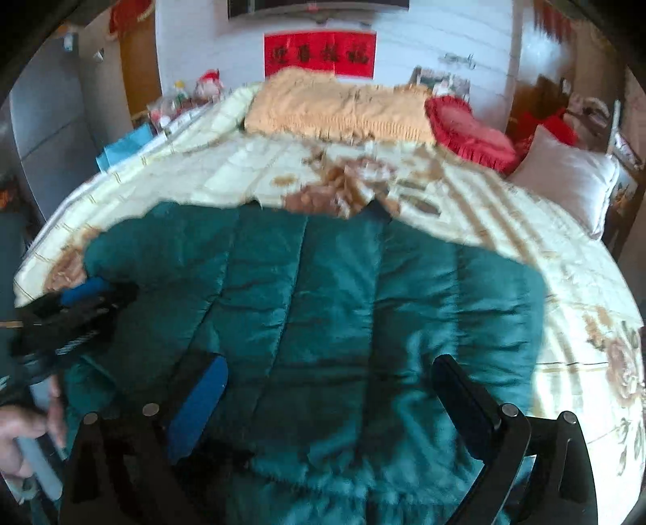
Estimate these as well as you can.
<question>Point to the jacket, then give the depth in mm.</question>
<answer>(324, 303), 135 mm</answer>
